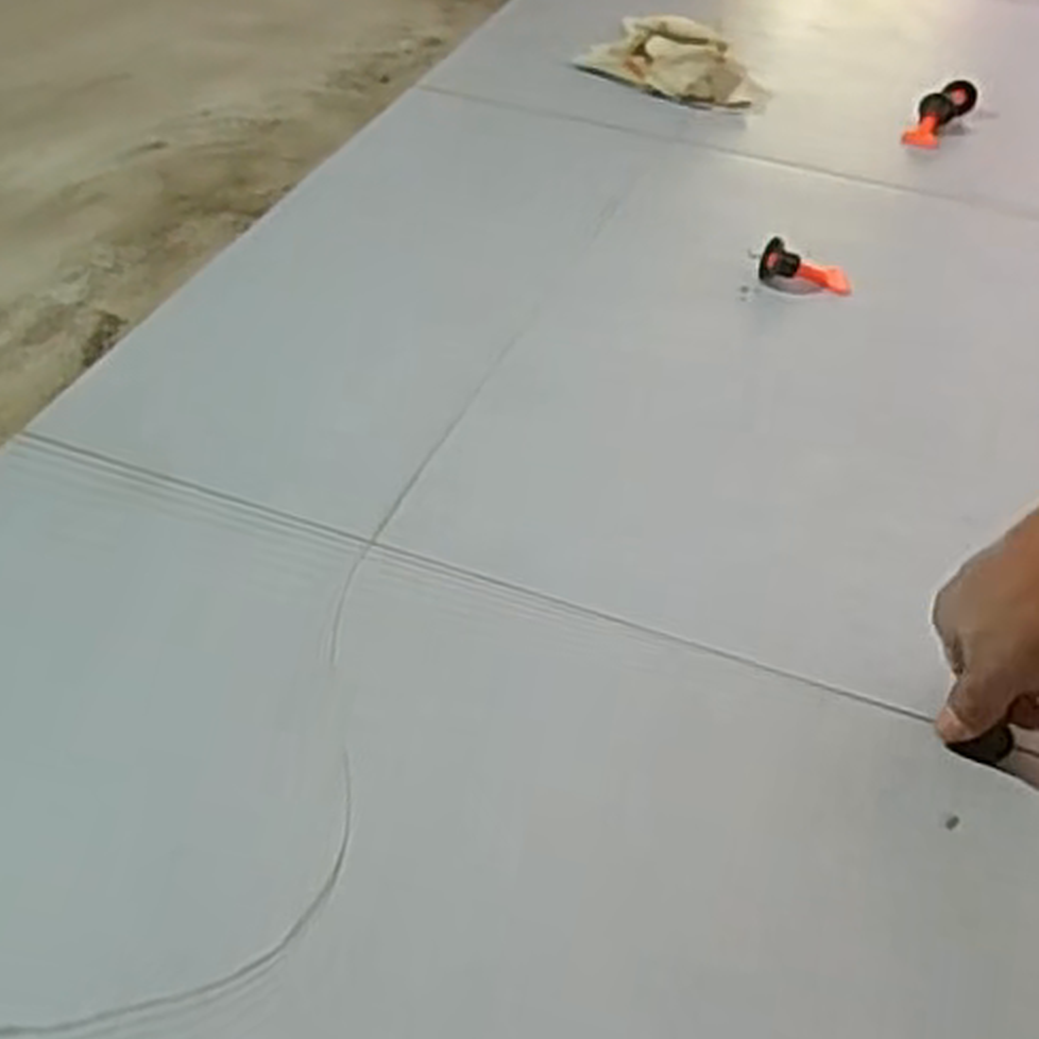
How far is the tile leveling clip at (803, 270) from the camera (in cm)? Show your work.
Opposite edges: (762, 249), (848, 295)
True span: about 7.2 cm
Span in pixels = sqrt((848 - 762)^2 + (295 - 249)^2) = 98 px
Focal length: about 1210 px
Distance from the camera = focal length * true span / span in pixels = 1210 * 7.2 / 98 = 88.9 cm
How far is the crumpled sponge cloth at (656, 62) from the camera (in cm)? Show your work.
Opposite edges: (596, 45), (760, 103)
True span: about 17.0 cm
Span in pixels = sqrt((760 - 596)^2 + (103 - 45)^2) = 174 px
Distance from the camera = focal length * true span / span in pixels = 1210 * 17.0 / 174 = 118.2 cm
